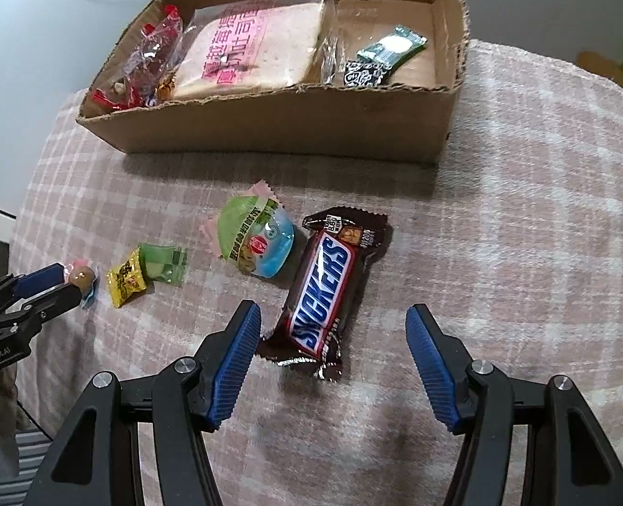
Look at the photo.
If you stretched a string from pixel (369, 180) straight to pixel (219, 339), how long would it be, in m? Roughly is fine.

0.11 m

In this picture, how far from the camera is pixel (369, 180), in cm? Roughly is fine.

15 cm

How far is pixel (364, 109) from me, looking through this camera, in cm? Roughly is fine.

11 cm

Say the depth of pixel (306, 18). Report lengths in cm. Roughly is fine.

14 cm

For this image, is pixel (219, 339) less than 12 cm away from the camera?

yes

